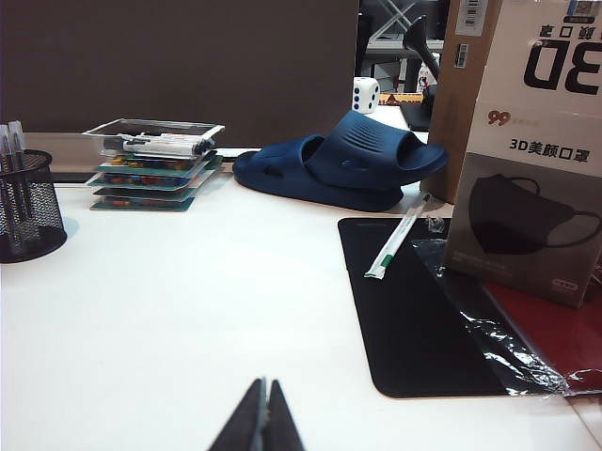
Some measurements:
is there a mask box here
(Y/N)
Y
